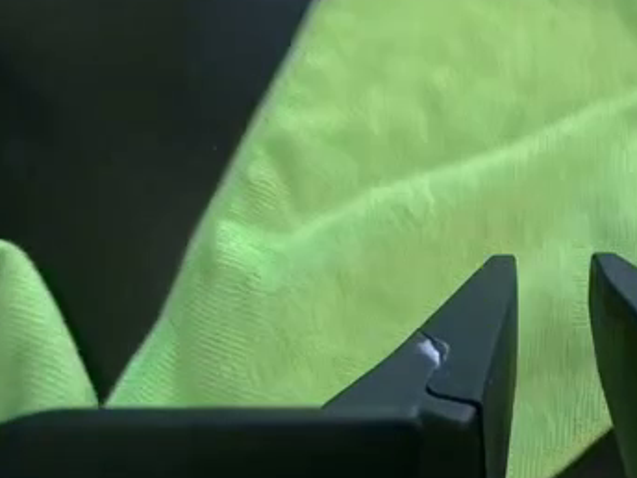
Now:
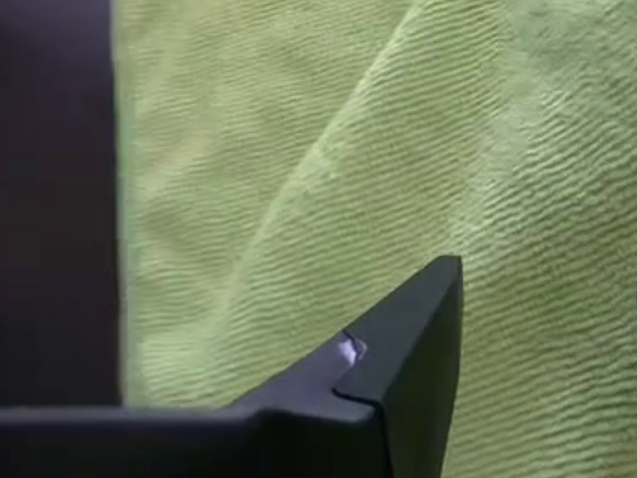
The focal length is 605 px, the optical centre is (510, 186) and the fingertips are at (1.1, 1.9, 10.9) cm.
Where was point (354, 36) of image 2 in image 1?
[482, 116]
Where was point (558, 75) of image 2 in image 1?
[601, 244]
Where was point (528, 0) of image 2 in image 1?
[608, 189]
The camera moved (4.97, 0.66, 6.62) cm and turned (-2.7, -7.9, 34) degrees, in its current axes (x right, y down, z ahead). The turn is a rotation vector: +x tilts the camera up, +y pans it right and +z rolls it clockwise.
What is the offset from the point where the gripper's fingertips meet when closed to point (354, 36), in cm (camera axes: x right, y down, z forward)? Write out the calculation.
Match in image 1: (482, 116)
Lens distortion: small
With the camera's turn undone = (482, 116) rotated by (2.7, 7.9, -34) degrees = (518, 92)
Parallax in x = 518 - 354 = 164 px
Pixels from centre = 518 - 510 = 8 px
Depth = (focal length × move right - pixels from centre × move ahead) / parallax = (605 × 4.97 - 8 × 6.62) / 164 = (3006.85 - 52.96) / 164 = 2953.89 / 164 = 18.0 cm
Right of the camera = (x - centre x) × depth / focal length = (354 - 510) × 18.0 / 605 = -4.6 cm
Down from the camera = (y - centre y) × depth / focal length = (36 - 186) × 18.0 / 605 = -4.5 cm
Offset = (right, down, depth) - fingertips = (-4.6, -4.5, 18.0) - (1.1, 1.9, 10.9) = (-5.7, -6.4, 7.1) cm
Between the fingers? no
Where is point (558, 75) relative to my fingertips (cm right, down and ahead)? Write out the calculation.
Match in image 1: (601, 244)
Lens distortion: small
With the camera's turn undone = (601, 244) rotated by (2.7, 7.9, -34) degrees = (693, 131)
Parallax in x = 693 - 558 = 135 px
Pixels from centre = 693 - 510 = 183 px
Depth = (focal length × move right - pixels from centre × move ahead) / parallax = (605 × 4.97 - 183 × 6.62) / 135 = (3006.85 - 1211.46) / 135 = 1795.39 / 135 = 13.3 cm
Right of the camera = (x - centre x) × depth / focal length = (558 - 510) × 13.3 / 605 = 1.1 cm
Down from the camera = (y - centre y) × depth / focal length = (75 - 186) × 13.3 / 605 = -2.4 cm
Offset = (right, down, depth) - fingertips = (1.1, -2.4, 13.3) - (1.1, 1.9, 10.9) = (0.0, -4.3, 2.4) cm
Between the fingers? no
